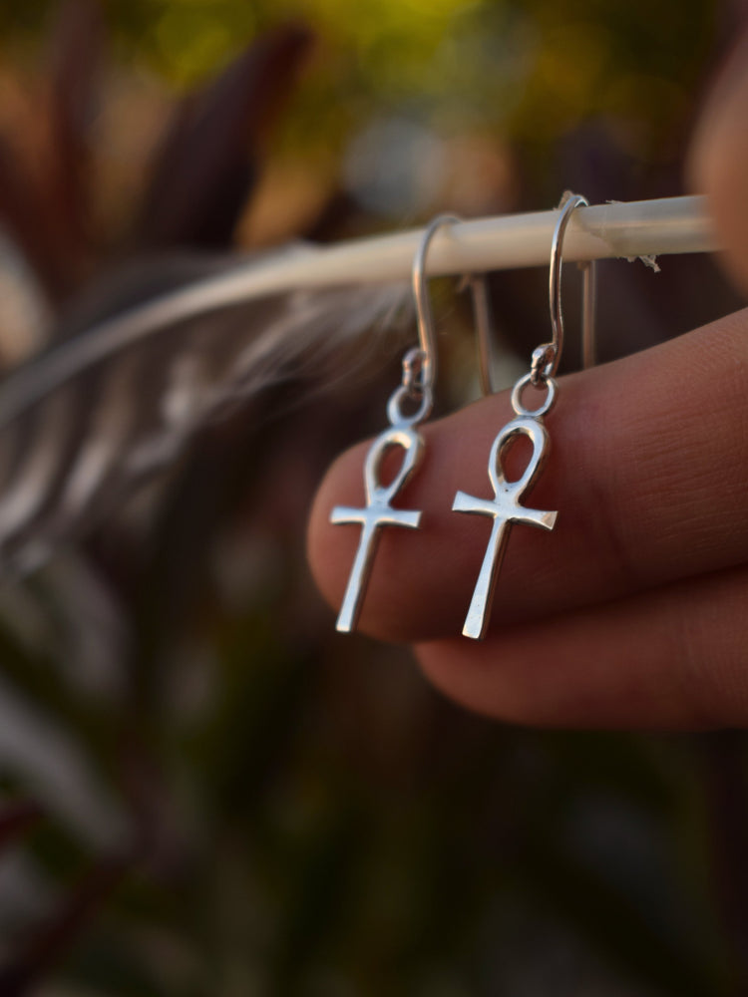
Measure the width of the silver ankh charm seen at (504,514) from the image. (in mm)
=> My estimate is 7 mm.
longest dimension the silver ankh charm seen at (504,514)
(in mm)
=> 16 mm, roughly.
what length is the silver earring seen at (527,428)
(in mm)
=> 32 mm, roughly.
